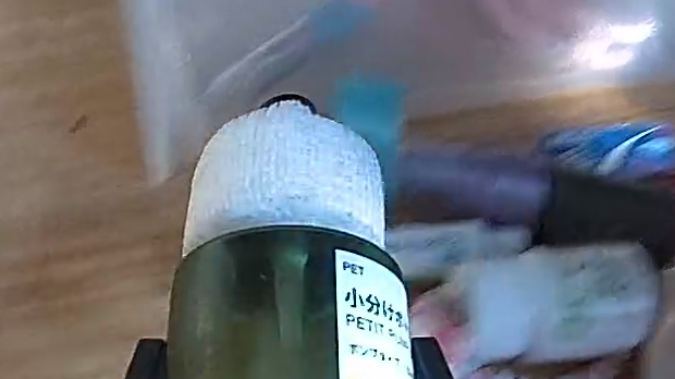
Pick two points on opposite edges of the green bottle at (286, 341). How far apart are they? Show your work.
Real size ≈ 3.7 cm
Endpoints: (168, 341), (409, 341)
Size in pixels = 409 - 168 = 241 px
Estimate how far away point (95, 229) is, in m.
0.190
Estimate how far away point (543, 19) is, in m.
0.207
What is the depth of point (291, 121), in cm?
12.0
